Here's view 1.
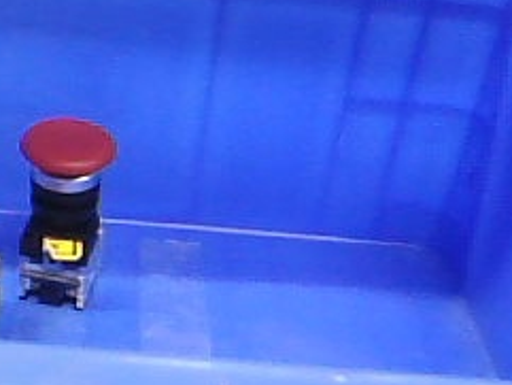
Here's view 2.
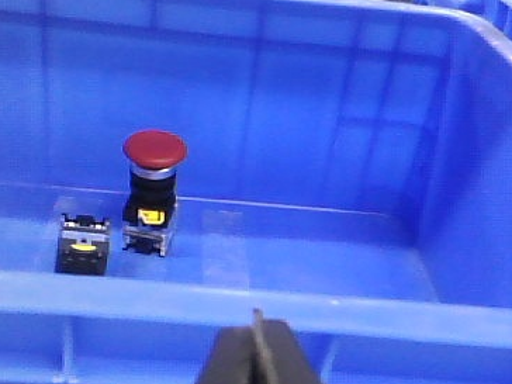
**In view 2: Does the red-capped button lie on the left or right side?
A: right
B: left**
B

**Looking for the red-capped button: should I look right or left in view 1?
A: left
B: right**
A

